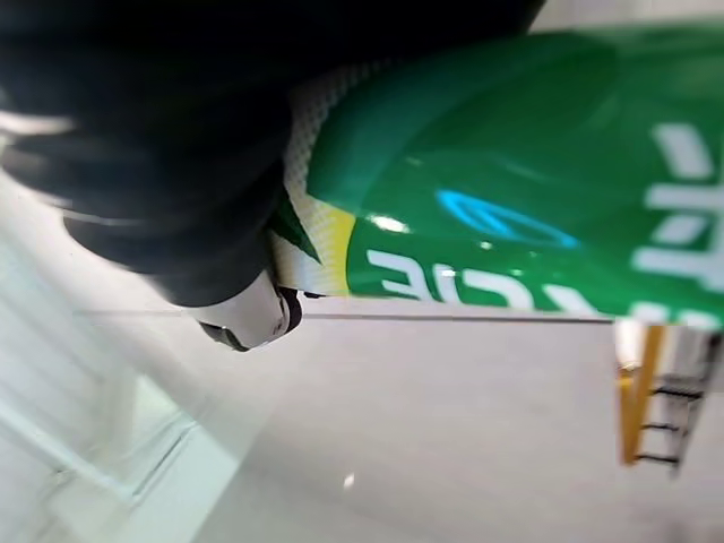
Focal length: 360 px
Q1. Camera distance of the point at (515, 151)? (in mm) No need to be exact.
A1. About 58 millimeters.

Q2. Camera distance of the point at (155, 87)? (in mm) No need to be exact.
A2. About 53 millimeters.

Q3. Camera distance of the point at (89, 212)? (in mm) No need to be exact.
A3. About 65 millimeters.

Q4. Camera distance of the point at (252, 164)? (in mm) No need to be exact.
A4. About 70 millimeters.

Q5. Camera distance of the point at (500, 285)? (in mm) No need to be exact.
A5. About 82 millimeters.

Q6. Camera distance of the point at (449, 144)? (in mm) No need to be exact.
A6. About 62 millimeters.

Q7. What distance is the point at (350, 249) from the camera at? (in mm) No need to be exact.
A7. I'd estimate 85 millimeters.

